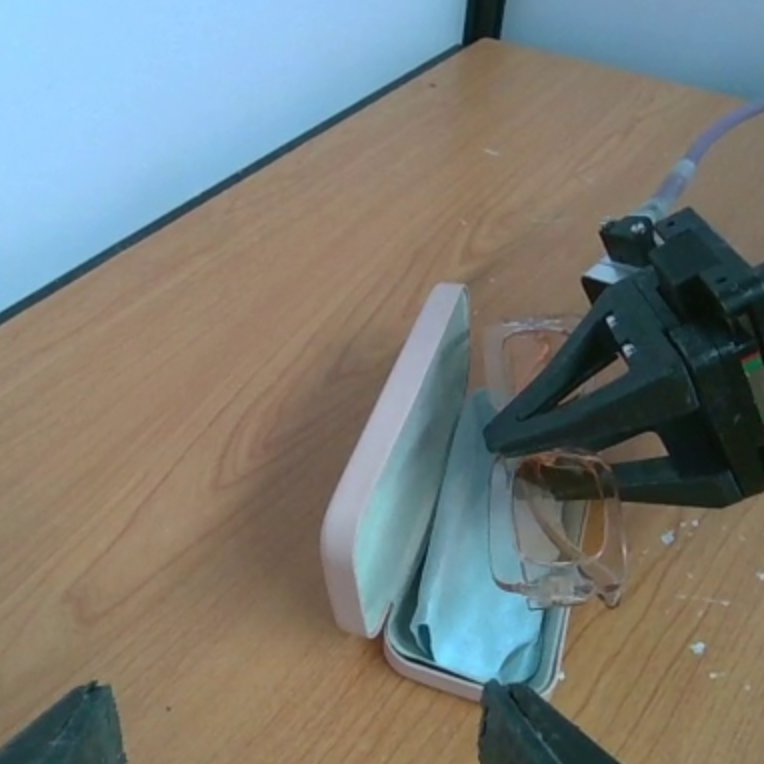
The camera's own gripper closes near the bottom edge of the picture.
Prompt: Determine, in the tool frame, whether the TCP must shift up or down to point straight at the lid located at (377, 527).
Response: down

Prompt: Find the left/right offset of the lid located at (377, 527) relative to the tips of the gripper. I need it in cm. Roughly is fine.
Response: 3cm to the right

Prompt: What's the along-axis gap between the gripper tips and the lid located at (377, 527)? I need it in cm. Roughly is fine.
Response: approx. 18cm

